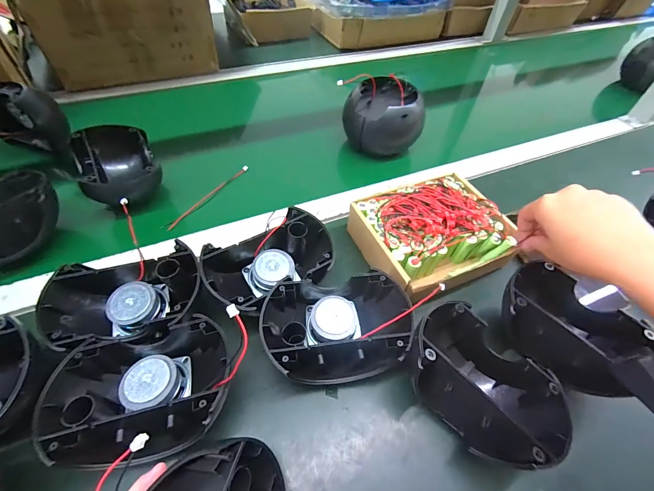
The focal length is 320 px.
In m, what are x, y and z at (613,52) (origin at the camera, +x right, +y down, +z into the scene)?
(0.998, -0.672, 1.114)

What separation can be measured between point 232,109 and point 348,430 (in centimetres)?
76.4

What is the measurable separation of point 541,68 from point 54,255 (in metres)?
1.431

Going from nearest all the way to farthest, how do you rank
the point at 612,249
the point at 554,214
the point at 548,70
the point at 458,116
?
1. the point at 612,249
2. the point at 554,214
3. the point at 458,116
4. the point at 548,70

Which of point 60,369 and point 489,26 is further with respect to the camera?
point 489,26

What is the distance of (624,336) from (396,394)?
23.5cm

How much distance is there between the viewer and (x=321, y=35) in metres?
0.848

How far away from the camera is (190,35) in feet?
2.053

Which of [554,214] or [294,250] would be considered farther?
[294,250]

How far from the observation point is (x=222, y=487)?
19.8 centimetres

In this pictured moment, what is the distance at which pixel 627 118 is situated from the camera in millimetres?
654

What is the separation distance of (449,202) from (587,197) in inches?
4.94

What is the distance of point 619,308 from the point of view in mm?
307

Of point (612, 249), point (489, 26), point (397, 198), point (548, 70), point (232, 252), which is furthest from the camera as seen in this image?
point (548, 70)

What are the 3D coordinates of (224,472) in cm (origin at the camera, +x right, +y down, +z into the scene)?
(-6.6, 14.5, 20.5)

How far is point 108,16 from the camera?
567mm

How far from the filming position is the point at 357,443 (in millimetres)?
283

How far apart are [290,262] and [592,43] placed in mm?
1351

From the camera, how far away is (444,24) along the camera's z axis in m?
0.847

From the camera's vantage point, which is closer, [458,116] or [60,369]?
[60,369]

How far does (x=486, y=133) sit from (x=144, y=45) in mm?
987

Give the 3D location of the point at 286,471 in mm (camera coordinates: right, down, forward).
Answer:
(-34, 188, 267)

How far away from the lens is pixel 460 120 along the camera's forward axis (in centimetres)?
103.6
